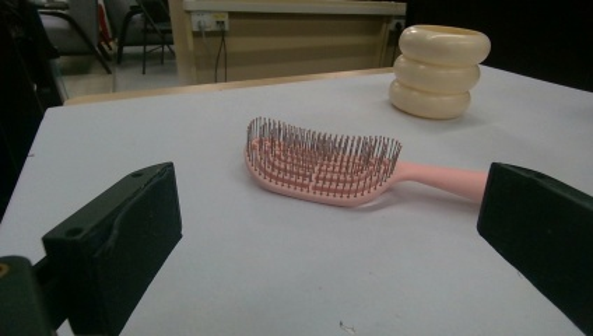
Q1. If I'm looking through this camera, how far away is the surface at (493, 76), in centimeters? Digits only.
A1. 58.4

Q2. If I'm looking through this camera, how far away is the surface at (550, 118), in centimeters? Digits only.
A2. 41.5

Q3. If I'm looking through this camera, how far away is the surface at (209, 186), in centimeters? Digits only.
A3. 23.8

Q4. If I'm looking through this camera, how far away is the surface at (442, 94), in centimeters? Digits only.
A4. 36.4

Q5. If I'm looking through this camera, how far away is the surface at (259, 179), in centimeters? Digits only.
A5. 23.6

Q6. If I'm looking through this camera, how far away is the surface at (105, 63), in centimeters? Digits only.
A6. 291.0

